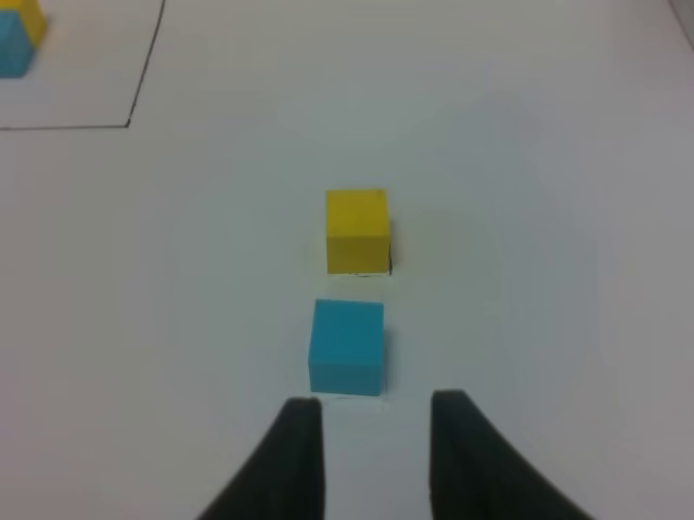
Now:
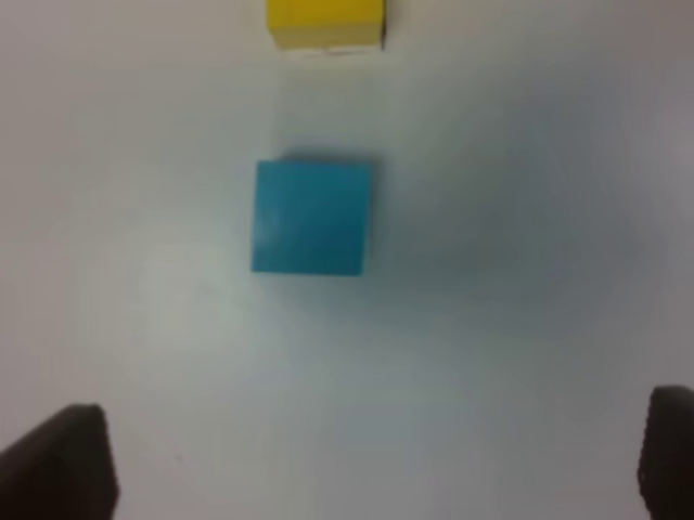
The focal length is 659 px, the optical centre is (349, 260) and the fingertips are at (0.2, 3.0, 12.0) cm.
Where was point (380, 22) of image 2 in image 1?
[388, 253]
